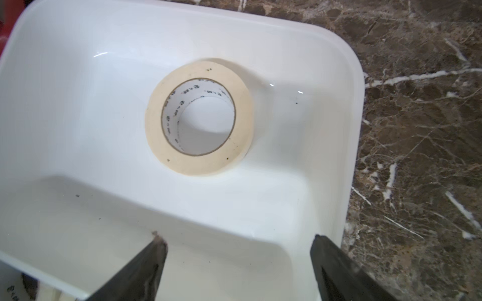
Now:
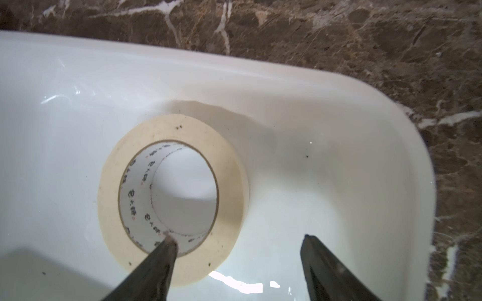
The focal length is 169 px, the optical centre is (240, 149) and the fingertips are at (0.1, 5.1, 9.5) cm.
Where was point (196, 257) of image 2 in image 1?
[218, 153]
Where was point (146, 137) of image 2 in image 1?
[185, 75]
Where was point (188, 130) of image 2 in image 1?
[216, 72]
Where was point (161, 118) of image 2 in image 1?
[196, 63]
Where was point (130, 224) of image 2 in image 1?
[168, 136]
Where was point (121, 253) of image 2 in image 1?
[161, 153]
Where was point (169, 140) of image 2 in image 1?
[202, 77]
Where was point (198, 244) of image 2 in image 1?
[220, 145]
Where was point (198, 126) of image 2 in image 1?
[223, 69]
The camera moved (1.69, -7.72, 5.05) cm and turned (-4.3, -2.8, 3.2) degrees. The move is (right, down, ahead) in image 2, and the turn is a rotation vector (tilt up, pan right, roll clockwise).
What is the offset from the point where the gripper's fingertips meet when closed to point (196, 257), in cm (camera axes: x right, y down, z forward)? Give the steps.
Same point in image 1: (218, 153)
Lens distortion: small
Corrected for the turn = (218, 153) rotated by (4.3, 2.8, -3.2) degrees = (226, 141)
Shift in y = 141 - 257 = -116 px
Pixels from centre = 141 - 149 = -8 px
Depth = (focal length · move down - pixels from centre · move ahead) / shift = (169 · (-7.72) - (-8) · 5.05) / (-116) = (-1304.68 - (-40.4)) / (-116) = -1264.28 / (-116) = 10.9 cm
Right of the camera ≈ -2.8 cm
Down from the camera ≈ 6.5 cm
Offset = (right, down, depth) - fingertips = (-2.8, 6.5, 10.9) - (0.1, 5.1, 9.5) = (-2.9, 1.4, 1.4) cm
If I closed now, would that point be between the fingertips? no
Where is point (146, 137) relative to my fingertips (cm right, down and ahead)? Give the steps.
Same point in image 1: (185, 75)
Lens distortion: small, but non-square pixels can throw off triangulation
Estimated depth ≈ 13.1 cm
Right of the camera = (x - centre x) · depth / focal length = (146 - 240) · 13.1 / 169 = -7.3 cm
Down from the camera = (y - centre y) · depth / focal length = (137 - 149) · 13.1 / 169 = -0.9 cm
Offset = (right, down, depth) - fingertips = (-7.3, -0.9, 13.1) - (0.1, 5.1, 9.5) = (-7.4, -6.0, 3.6) cm
If I closed now, would that point be between the fingertips? no
